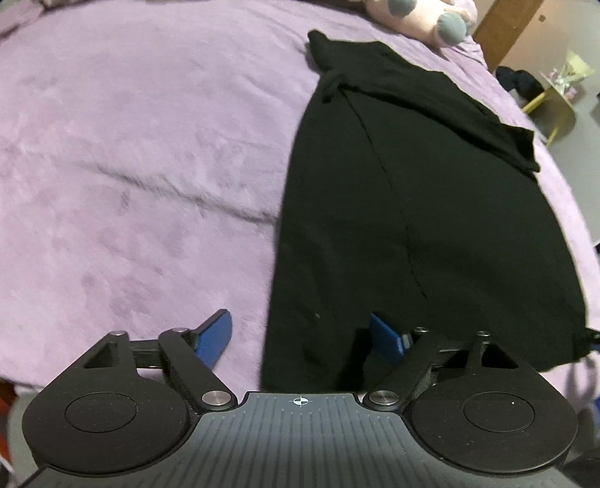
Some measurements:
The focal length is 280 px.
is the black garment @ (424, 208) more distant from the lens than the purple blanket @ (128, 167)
yes
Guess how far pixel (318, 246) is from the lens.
181 mm
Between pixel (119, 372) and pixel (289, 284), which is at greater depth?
pixel (289, 284)
